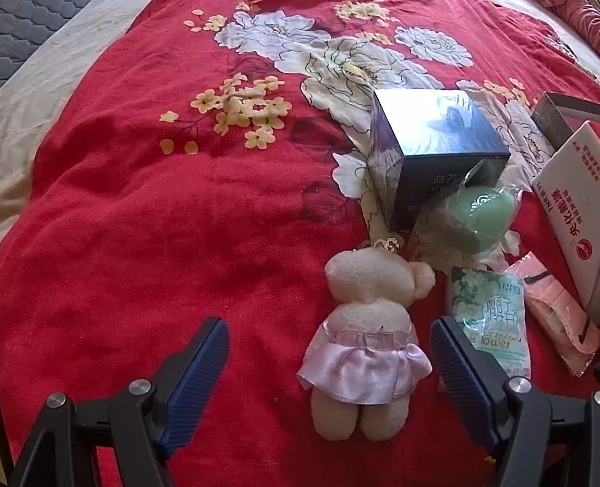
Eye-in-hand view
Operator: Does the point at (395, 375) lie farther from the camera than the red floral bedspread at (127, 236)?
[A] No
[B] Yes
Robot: A
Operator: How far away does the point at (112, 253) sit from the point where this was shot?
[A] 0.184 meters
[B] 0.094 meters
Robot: A
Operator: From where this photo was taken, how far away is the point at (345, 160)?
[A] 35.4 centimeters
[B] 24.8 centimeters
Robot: B
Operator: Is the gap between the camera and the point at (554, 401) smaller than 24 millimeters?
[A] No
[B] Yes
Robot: A
